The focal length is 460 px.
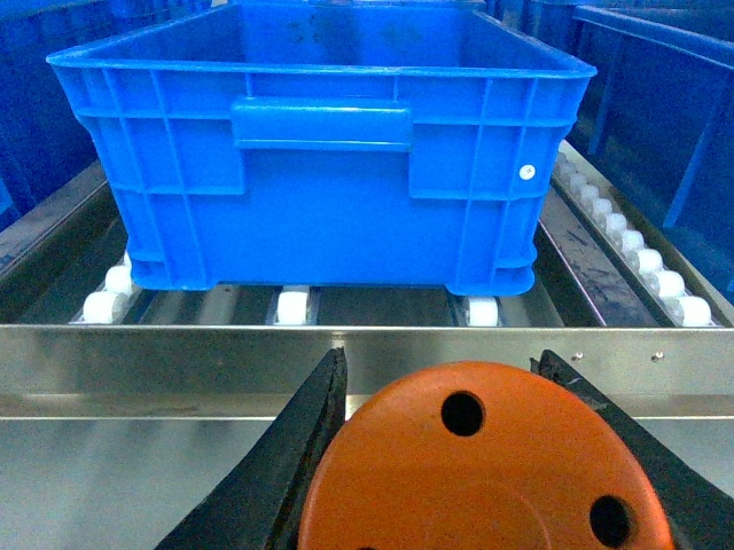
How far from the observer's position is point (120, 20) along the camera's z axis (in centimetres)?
62.8

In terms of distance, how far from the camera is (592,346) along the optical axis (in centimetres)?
30.3

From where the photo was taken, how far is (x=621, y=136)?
0.527m

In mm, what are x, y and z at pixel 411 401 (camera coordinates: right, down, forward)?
(5, 17, 66)

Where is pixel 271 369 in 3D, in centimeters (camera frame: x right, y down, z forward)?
(-6.9, 5.6, 30.8)

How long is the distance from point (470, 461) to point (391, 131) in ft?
0.731

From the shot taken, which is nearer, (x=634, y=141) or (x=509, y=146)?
(x=509, y=146)

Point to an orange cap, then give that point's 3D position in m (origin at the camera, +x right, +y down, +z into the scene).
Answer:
[482,470], at (0.015, 0.025, 0.062)

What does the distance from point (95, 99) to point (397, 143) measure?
174mm

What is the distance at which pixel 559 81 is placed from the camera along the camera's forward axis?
25.9 cm

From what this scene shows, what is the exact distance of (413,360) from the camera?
0.305 m

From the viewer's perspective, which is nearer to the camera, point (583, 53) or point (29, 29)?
point (29, 29)

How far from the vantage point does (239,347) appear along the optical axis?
11.65 inches

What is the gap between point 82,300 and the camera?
388 millimetres

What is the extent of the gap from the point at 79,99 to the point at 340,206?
0.161m

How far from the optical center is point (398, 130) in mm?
255

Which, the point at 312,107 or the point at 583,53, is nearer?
the point at 312,107

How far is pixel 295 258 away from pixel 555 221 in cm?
23.4
